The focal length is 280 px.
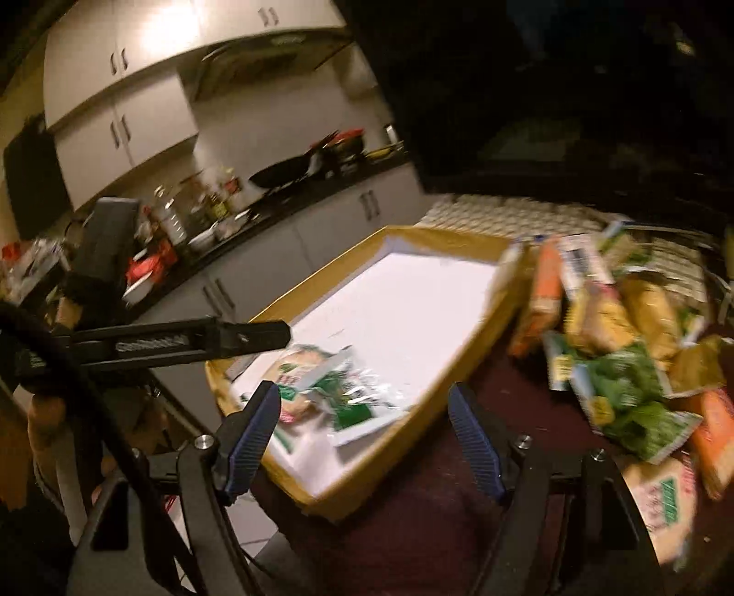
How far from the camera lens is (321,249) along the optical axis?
3.625 ft

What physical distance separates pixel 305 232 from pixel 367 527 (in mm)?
1033

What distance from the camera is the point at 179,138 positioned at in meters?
0.799

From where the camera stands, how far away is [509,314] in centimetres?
21.3

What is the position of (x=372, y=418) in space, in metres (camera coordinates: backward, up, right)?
(-0.180, -0.071, 0.005)

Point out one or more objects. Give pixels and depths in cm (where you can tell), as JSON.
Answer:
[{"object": "tray", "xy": [458, 361], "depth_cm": 17.1}, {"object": "cracker pack", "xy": [293, 366], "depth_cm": 25.2}, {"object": "green sachet", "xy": [358, 399]}]

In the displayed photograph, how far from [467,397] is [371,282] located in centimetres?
28.1

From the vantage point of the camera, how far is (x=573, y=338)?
0.498 ft

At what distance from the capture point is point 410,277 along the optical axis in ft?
1.133

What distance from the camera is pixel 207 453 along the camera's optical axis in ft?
0.216

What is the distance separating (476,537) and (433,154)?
18.60 inches

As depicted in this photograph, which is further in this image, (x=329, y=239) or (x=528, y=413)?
(x=329, y=239)

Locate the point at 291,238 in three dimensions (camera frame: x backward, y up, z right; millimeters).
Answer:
(-1016, 276, -277)

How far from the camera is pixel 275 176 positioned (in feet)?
3.564

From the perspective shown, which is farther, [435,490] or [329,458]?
[329,458]

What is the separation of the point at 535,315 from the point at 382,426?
0.126m

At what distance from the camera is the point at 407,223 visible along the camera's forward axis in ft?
4.392

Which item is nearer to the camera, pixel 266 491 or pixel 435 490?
pixel 435 490
